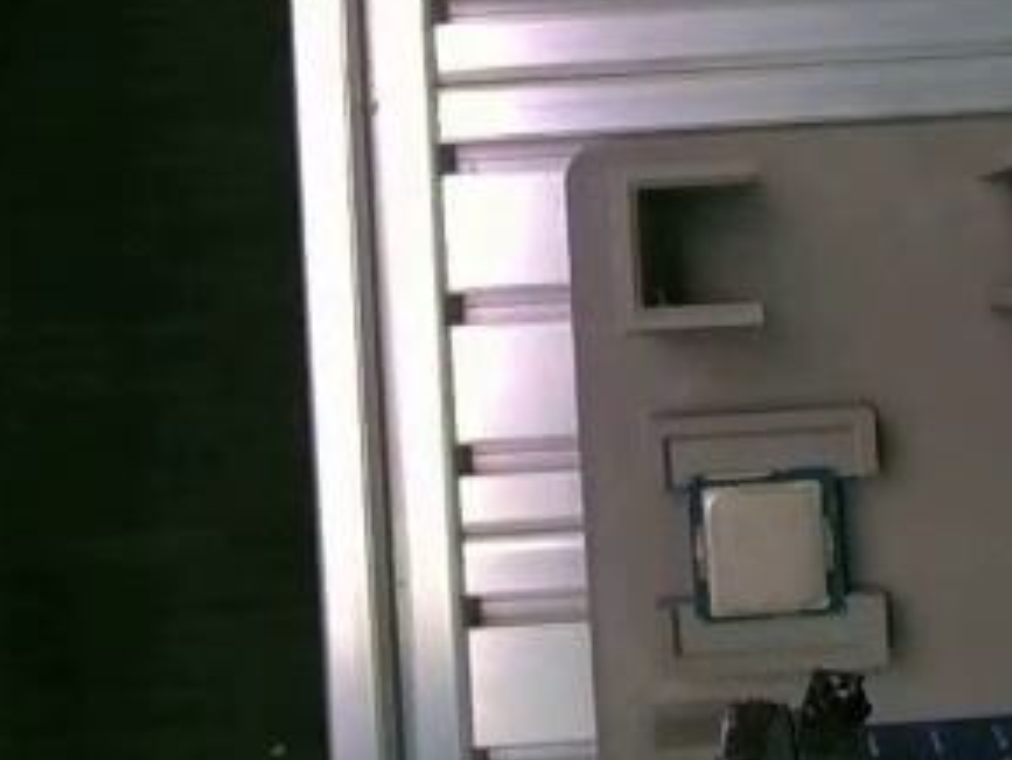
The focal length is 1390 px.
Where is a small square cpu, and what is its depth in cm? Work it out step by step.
Position in the image: (768, 530)
Edge pixels: (691, 550), (841, 539)
Size in the image = √((841 - 691)² + (550 - 539)²) = 150 px
True size ≈ 3.8 cm
Distance = focal length · true size / size in the image = 1390 · 3.8 / 150 = 35.2 cm
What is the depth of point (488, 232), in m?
0.37
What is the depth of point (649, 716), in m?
0.36
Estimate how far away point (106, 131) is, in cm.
121.4
